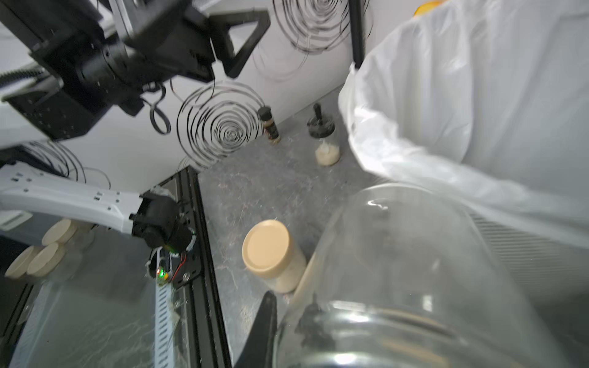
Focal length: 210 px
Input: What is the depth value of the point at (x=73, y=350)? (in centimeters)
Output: 44
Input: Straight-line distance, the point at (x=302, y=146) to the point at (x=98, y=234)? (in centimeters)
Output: 71
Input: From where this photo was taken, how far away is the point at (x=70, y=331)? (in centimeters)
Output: 48
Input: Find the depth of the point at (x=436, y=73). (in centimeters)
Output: 24
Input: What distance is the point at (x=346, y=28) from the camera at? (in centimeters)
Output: 71
